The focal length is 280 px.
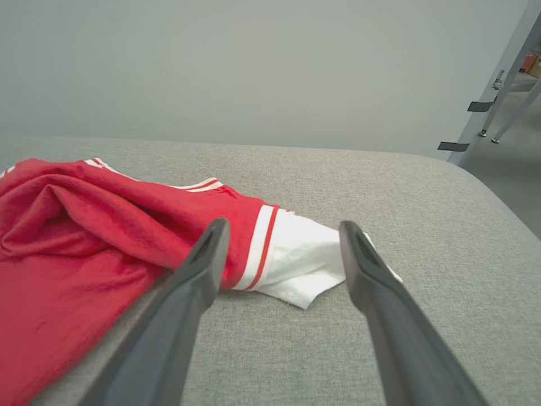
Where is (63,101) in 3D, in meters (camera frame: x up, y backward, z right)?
(0.215, -0.576, -0.439)

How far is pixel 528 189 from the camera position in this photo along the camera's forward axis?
1.028 meters

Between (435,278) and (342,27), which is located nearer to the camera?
(435,278)

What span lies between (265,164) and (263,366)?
240 mm

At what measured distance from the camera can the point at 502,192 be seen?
100.6 cm

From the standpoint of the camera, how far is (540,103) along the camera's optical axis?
69.04 inches

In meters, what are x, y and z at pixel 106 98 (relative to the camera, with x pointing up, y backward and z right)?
(0.215, -0.565, -0.338)

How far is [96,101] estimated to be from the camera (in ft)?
1.871

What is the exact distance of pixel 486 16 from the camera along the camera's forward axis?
44.0 cm

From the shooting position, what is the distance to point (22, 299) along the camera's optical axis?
0.542 ft

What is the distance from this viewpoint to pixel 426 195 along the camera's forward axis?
32.7 centimetres

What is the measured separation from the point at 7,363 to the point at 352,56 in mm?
575

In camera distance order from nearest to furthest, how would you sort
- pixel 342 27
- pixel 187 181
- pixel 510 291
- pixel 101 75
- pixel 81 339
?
pixel 81 339
pixel 510 291
pixel 187 181
pixel 342 27
pixel 101 75

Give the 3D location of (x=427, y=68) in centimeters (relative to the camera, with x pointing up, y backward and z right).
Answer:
(25.0, -50.0, 29.1)

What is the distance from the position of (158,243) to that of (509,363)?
9.97 inches

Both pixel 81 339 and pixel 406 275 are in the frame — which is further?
pixel 406 275

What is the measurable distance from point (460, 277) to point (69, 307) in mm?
297

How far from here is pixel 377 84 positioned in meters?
0.523

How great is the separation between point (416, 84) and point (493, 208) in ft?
1.001

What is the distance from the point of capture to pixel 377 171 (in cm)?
36.6

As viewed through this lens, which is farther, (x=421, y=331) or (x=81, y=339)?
(x=81, y=339)

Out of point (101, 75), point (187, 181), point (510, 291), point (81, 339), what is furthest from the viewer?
point (101, 75)

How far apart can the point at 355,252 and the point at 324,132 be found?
53.7cm
